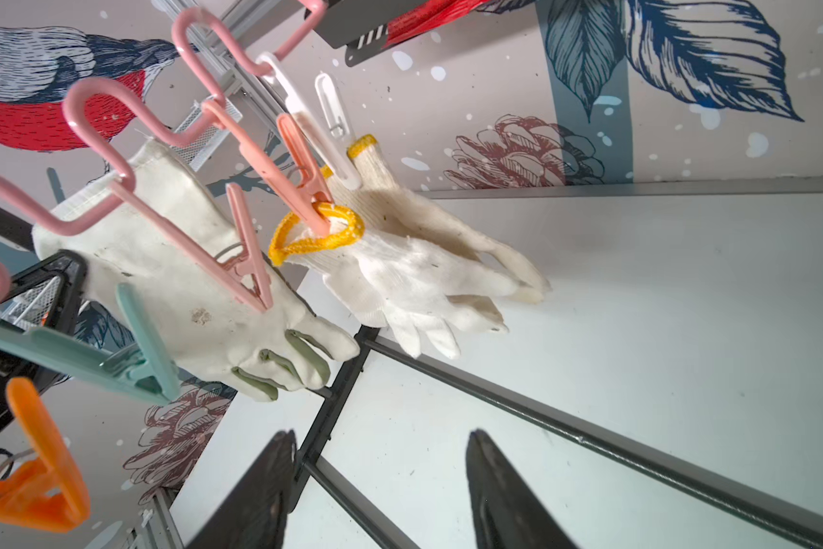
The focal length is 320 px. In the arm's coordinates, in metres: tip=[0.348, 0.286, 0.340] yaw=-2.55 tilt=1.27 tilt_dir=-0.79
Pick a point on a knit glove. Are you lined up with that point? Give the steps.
Knit glove: at (238, 346)
Where the gripper would land if lowered straight down: (559, 541)
Offset right in the image ≈ -0.166 m
Offset up in the image ≈ 0.101 m
Image right, in the arm's axes = (cos(yaw), sin(yaw)) = (cos(-2.55), sin(-2.55)) = (-0.830, -0.558)
Image up, in the arm's axes = (-sin(yaw), cos(yaw)) = (0.558, -0.830)
Move = offset right × image right + offset up × image up = -0.166 × (-0.830, -0.558) + 0.101 × (0.558, -0.830) = (0.194, 0.009) m
New position = tip + move = (0.348, 0.286) + (0.194, 0.009) = (0.542, 0.295) m
Length of the move = √(0.194² + 0.009²) = 0.194 m
Lined up (within 0.02 m)? 0.194 ≥ 0.02, so no
